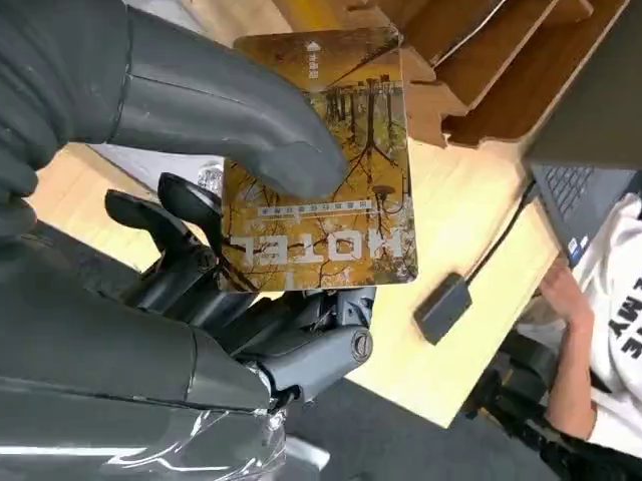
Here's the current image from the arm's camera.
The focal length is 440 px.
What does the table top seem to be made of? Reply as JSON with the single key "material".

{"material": "wood"}

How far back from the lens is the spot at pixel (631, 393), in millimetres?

885 mm

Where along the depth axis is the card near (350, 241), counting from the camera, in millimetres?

119 mm

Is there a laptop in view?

Yes, at the right

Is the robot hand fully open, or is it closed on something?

Closed on something

